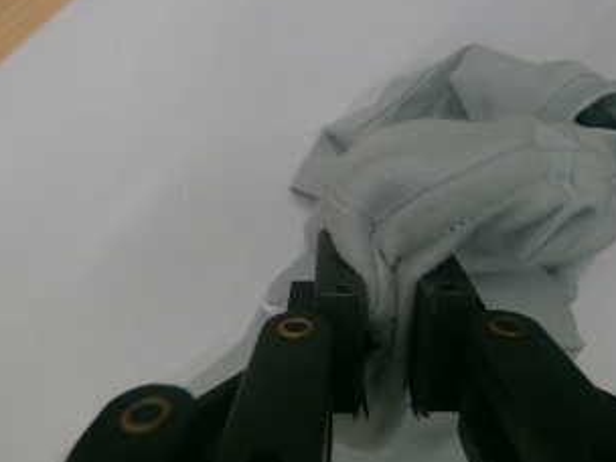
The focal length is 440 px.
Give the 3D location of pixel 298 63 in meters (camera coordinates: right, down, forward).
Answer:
(-0.005, -0.103, 0.272)

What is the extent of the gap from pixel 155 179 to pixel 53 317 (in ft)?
0.308

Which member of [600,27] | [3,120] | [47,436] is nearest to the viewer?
[47,436]

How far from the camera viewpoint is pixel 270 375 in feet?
0.202

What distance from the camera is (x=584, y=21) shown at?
0.260 metres

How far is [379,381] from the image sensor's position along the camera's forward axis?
0.093 meters

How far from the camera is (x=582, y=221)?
11.1 centimetres

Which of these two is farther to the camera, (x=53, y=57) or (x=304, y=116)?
(x=53, y=57)

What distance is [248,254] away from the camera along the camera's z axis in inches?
9.68

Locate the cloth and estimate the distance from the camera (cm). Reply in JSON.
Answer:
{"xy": [465, 181], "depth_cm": 9.0}

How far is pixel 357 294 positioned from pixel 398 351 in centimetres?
1.9

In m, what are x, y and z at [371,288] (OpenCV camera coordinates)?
(0.013, 0.012, 0.091)

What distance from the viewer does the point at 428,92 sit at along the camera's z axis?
21.5 cm

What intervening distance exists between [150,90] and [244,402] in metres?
0.261

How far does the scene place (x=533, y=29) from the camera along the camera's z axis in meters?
0.262

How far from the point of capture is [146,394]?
0.201ft

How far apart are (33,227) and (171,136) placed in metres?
0.095

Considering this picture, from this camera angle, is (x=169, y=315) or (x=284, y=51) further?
(x=284, y=51)
